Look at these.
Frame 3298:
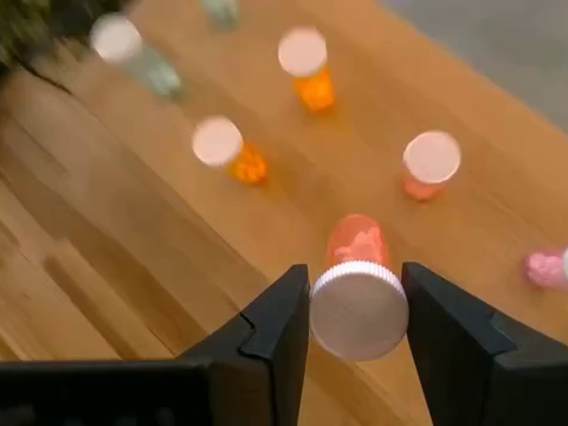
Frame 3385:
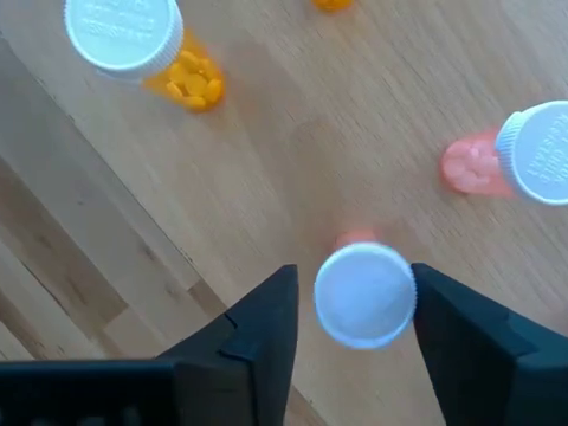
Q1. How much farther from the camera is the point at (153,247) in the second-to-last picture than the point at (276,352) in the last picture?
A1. 37.4cm

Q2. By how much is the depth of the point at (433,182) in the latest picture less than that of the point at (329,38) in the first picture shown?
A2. 12.0cm

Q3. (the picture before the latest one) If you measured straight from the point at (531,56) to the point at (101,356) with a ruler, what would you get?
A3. 138.3cm

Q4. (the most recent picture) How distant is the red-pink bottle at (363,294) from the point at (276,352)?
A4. 3.0cm

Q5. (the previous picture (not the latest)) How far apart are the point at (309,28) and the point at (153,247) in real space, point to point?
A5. 29.4cm

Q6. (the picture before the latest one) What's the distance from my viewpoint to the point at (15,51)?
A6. 37.7cm

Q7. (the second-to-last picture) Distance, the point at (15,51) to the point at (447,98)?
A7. 38.4cm

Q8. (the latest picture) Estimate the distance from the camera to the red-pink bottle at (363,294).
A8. 9.5cm

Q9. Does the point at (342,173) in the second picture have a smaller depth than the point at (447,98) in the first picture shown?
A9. Yes

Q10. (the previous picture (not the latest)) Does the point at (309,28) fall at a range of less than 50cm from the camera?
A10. Yes

